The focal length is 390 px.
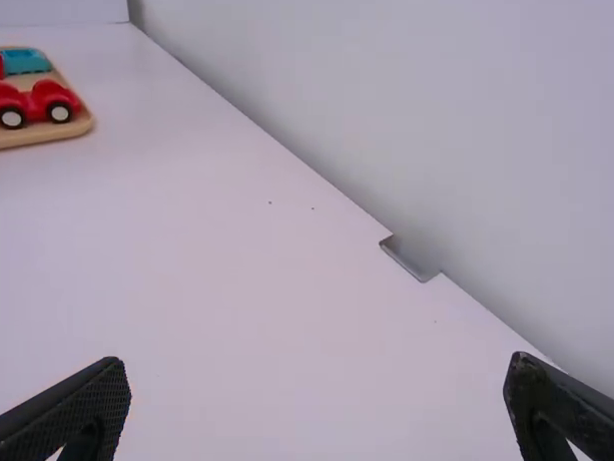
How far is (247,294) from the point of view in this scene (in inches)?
13.40

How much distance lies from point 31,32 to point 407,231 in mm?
720

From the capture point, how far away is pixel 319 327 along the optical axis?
1.075 feet

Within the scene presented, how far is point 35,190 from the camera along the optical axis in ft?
1.28

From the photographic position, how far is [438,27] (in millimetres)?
356

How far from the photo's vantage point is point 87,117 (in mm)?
488

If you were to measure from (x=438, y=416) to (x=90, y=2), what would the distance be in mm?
885

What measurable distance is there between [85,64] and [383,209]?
52.5 centimetres

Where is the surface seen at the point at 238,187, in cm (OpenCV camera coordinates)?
(-7.8, -4.9, 45.1)

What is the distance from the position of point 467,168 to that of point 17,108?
0.49 meters

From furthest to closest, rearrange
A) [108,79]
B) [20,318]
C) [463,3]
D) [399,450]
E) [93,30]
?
[93,30] > [108,79] > [463,3] > [20,318] > [399,450]

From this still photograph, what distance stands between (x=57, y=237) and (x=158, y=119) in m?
0.24

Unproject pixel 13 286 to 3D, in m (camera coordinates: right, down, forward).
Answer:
(-0.229, 0.043, 0.307)

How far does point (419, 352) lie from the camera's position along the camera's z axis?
1.068 ft

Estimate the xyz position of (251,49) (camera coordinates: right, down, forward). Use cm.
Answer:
(-7.9, -26.1, 56.7)

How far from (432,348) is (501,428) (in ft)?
0.25

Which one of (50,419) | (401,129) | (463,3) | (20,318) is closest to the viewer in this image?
(50,419)

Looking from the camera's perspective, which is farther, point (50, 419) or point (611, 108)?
point (611, 108)

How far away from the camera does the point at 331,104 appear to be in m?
0.48

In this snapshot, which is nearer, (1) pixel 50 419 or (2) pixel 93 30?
(1) pixel 50 419

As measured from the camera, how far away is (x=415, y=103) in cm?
39.7

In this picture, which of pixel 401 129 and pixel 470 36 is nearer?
pixel 470 36

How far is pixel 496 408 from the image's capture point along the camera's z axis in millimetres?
298
